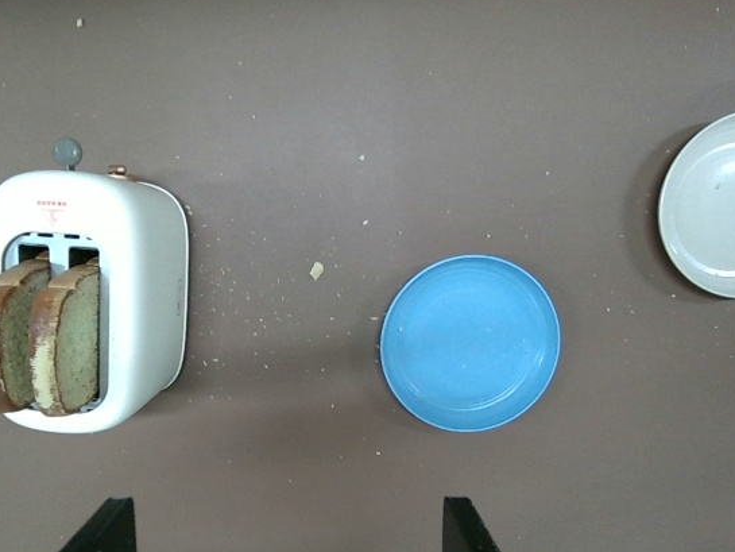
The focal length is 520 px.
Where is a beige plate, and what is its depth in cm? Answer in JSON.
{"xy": [699, 209], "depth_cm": 55.2}
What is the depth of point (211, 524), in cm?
62.8
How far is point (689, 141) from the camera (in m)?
0.56
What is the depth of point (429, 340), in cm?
59.0
